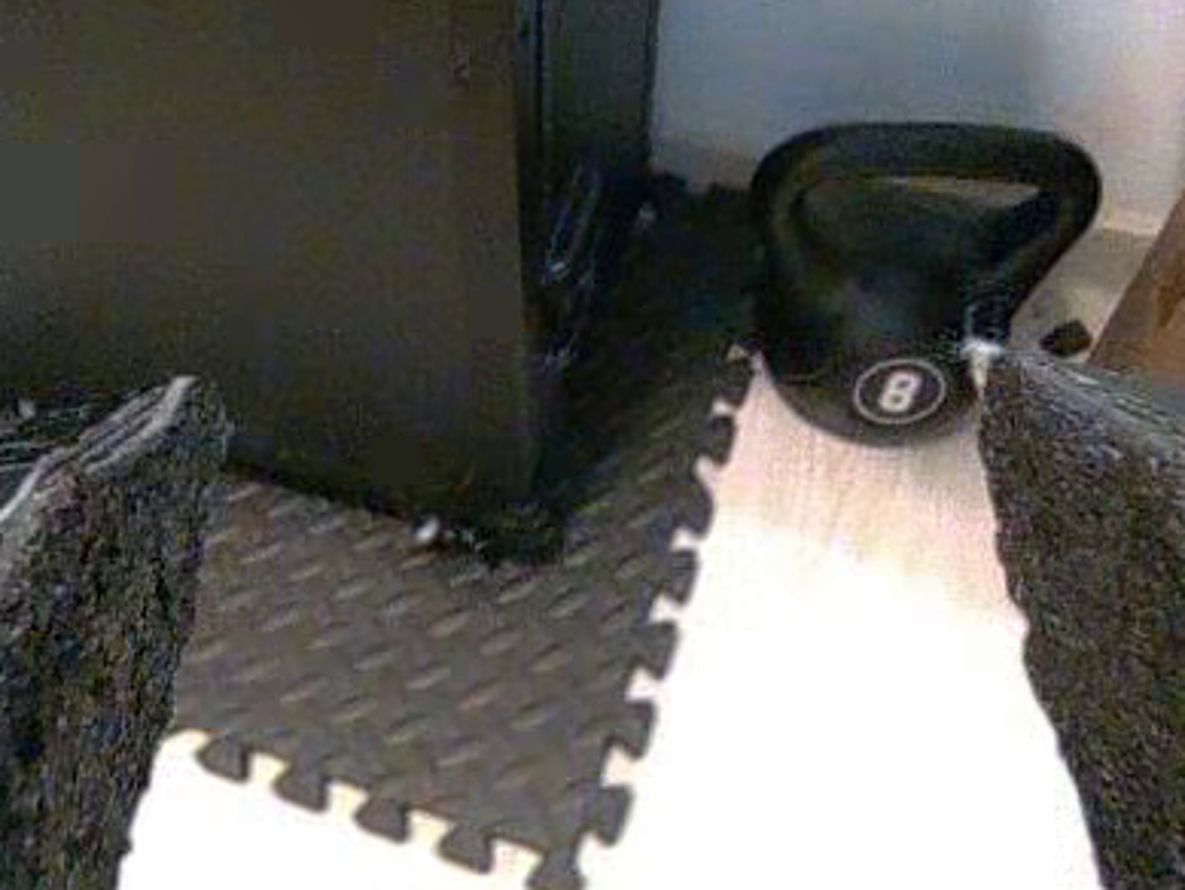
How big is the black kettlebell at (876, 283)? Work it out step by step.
Actual size ≈ 19.5 cm
Opposite edges: (756, 283), (1040, 283)
Size in pixels = 1040 − 756 = 284 px
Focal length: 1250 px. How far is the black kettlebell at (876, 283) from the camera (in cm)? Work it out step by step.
Distance = focal length × actual size / size in pixels = 1250 × 19.5 / 284 = 85.8 cm
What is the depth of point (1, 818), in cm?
6.6
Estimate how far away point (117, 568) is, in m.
0.084
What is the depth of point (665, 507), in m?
0.905
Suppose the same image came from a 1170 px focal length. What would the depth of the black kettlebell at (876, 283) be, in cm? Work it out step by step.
Distance = focal length × actual size / size in pixels = 1170 × 19.5 / 284 = 80.3 cm
